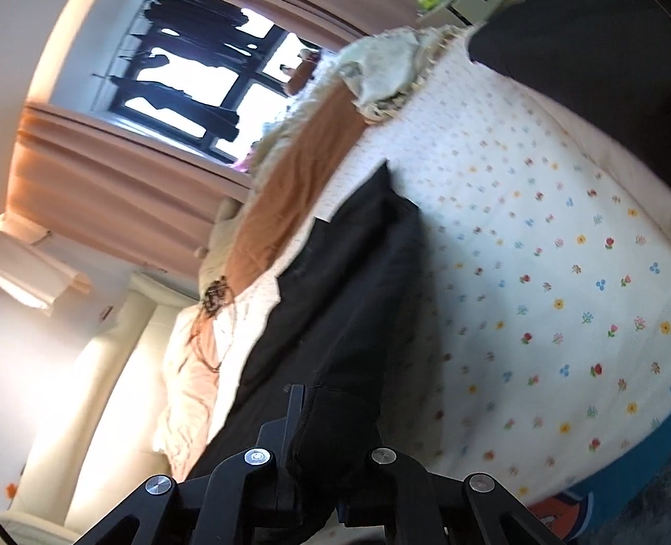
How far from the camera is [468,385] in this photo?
19.6 cm

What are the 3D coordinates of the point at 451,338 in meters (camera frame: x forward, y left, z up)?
(0.234, -0.091, -0.049)

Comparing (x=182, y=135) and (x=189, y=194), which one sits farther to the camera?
(x=182, y=135)

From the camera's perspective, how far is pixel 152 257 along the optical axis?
187.4cm

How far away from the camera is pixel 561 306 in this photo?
161mm

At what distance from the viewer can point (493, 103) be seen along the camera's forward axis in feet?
1.079

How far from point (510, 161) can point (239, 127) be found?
2164 mm

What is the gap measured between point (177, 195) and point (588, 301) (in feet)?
6.429

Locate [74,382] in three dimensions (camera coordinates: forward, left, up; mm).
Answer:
(1098, 1260, -492)

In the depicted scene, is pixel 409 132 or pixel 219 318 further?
pixel 219 318

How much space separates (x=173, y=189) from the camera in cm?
168.1

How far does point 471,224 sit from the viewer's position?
0.912ft

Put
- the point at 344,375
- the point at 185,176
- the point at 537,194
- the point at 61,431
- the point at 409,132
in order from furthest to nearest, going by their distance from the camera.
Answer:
the point at 185,176 > the point at 61,431 > the point at 409,132 > the point at 537,194 > the point at 344,375

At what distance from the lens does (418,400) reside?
0.229 m

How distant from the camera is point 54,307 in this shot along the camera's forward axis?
50.81 inches

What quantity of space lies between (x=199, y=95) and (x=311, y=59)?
0.978 metres

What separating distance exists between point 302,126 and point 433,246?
822 mm
